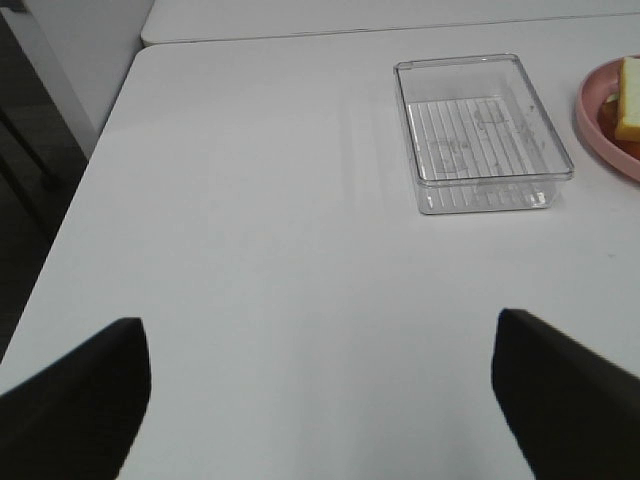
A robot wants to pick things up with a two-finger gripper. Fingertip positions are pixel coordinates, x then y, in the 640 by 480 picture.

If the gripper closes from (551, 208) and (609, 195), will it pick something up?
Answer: No

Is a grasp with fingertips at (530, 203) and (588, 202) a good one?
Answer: No

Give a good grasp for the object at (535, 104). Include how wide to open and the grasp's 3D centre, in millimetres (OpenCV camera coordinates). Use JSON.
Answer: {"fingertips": [[509, 144], [563, 136]], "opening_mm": 55, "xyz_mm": [218, -77, 496]}

